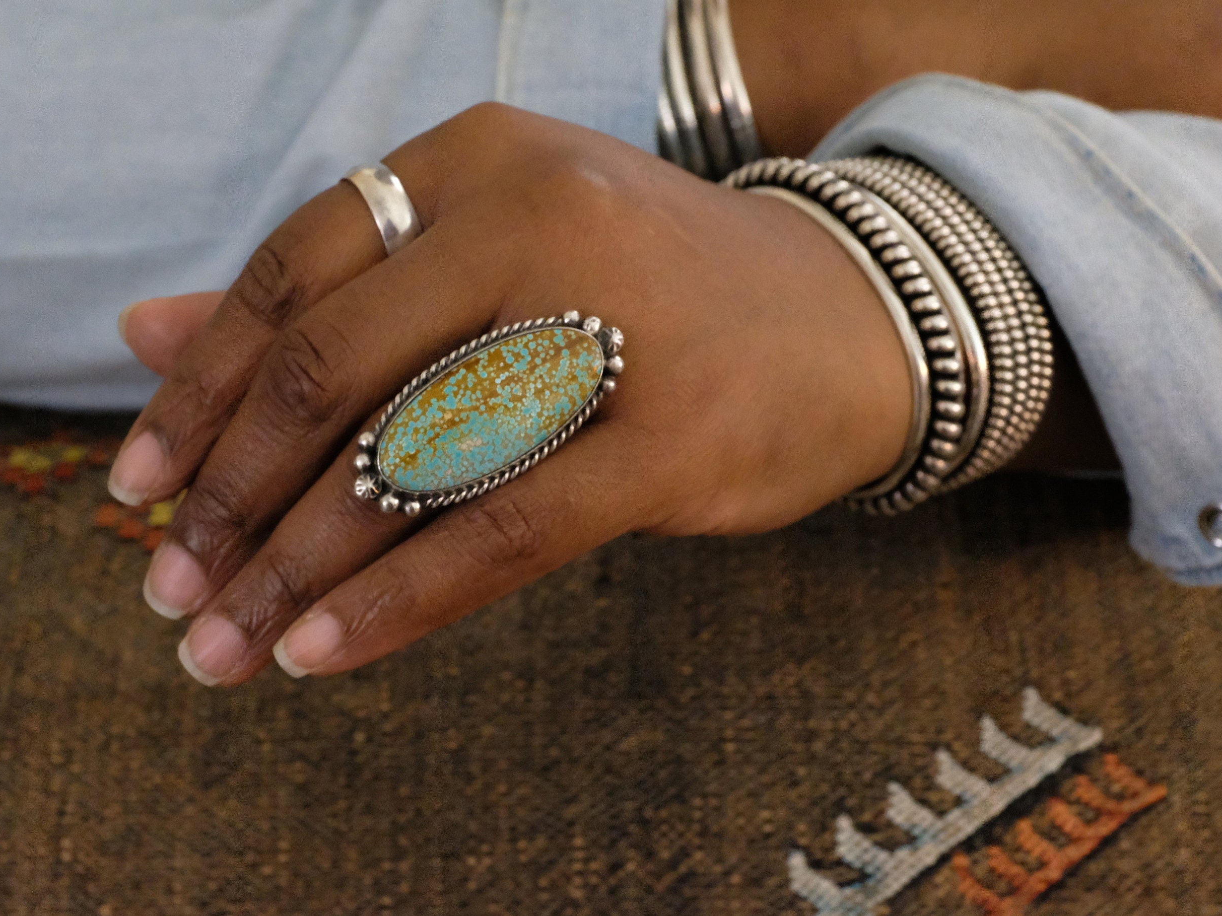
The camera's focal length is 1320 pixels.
the depth at the plain silver band ring at (387, 205)?
Options: 8.4 cm | 25.8 cm | 14.7 cm
25.8 cm
the depth at the point at (1206, 38)?
Options: 33.4 cm | 55.0 cm
33.4 cm
the depth at the point at (12, 748)?
Options: 7.1 cm | 58.7 cm | 14.3 cm | 29.0 cm
29.0 cm
